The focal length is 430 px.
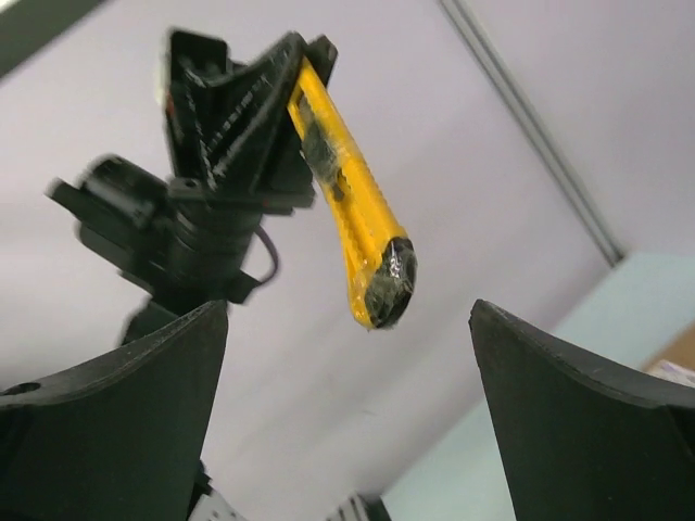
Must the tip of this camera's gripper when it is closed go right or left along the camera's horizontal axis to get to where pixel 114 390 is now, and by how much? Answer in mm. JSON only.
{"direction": "left", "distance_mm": 42}

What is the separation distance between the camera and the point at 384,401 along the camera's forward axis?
31.85 inches

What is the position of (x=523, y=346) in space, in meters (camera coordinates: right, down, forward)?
(0.043, 0.022, 0.102)

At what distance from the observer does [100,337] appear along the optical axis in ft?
2.240

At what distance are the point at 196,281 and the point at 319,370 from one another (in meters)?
0.530

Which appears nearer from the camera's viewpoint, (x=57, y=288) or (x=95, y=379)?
(x=95, y=379)

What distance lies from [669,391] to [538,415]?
0.031 meters

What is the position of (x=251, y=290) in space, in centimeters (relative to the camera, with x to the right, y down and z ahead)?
(-6.9, 2.4, 30.6)

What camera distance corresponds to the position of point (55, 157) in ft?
2.118

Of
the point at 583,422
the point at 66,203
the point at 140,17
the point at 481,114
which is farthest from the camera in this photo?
the point at 481,114

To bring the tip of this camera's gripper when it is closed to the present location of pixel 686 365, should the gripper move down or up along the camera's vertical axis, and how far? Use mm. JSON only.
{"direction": "down", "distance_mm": 84}

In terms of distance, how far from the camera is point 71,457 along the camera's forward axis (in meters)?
0.067

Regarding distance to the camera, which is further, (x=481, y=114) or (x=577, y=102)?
(x=481, y=114)

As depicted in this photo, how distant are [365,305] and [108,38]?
0.718 metres

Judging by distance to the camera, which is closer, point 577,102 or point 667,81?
point 667,81

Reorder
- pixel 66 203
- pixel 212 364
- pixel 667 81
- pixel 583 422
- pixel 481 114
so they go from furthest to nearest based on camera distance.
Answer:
1. pixel 481 114
2. pixel 667 81
3. pixel 66 203
4. pixel 212 364
5. pixel 583 422

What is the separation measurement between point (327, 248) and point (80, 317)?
414 millimetres

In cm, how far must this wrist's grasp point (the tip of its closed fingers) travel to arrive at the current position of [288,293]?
60.7

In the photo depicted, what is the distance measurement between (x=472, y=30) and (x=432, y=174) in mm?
265

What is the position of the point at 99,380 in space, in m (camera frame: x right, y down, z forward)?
(-0.047, 0.024, 0.081)

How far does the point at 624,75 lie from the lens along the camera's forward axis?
596 mm

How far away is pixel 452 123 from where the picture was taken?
789 millimetres

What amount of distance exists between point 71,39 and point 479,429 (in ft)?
3.024

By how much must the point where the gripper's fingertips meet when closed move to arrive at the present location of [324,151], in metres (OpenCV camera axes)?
(-0.007, -0.056, 0.009)

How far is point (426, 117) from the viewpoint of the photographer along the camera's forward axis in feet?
2.546

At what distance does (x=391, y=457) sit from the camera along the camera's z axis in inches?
32.42

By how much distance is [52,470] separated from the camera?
0.064 metres
